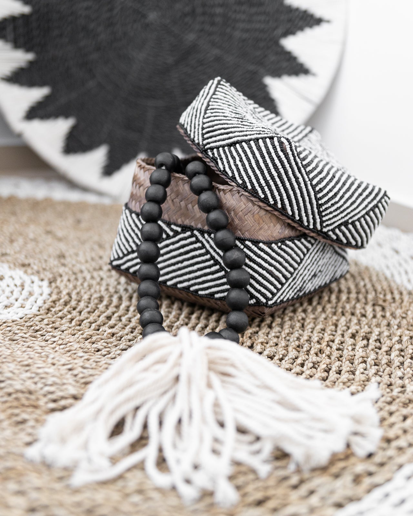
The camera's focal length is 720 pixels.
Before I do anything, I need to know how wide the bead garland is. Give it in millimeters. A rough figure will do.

78 millimeters

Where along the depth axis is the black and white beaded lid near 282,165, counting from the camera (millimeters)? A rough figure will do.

572 millimeters

